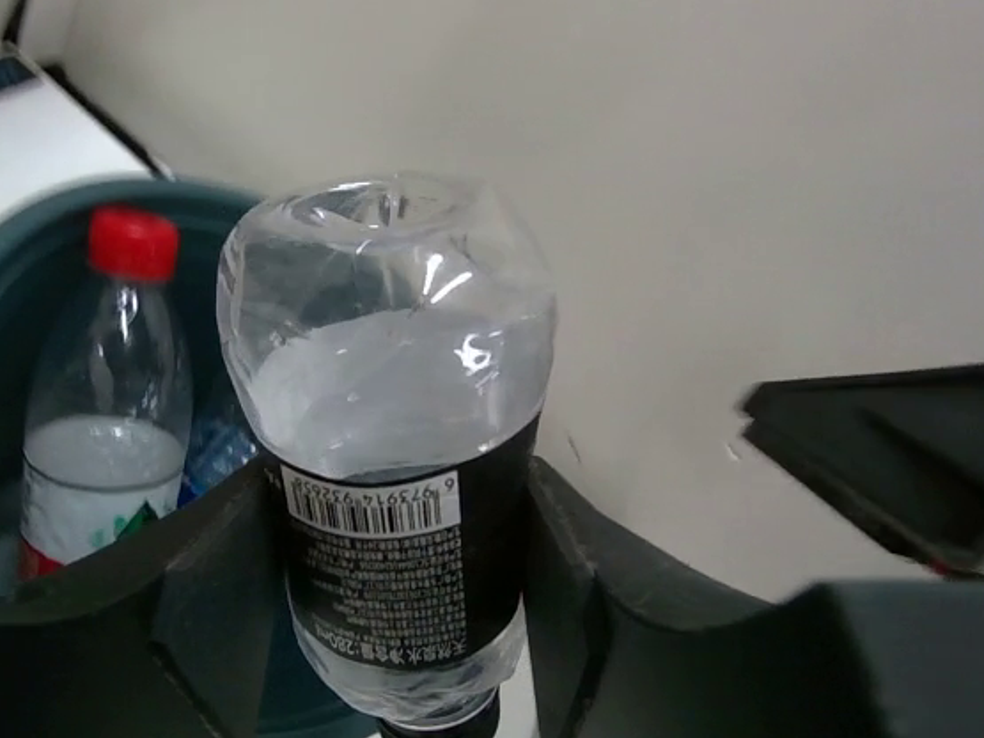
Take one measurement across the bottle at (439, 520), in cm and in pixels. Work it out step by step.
Actual size ≈ 12.1 cm
Edge pixels: (352, 182), (494, 730)
Size in pixels = sqrt((494 - 352)^2 + (730 - 182)^2) = 566 px
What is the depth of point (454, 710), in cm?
13.9
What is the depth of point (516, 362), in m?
0.114
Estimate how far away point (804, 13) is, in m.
0.422
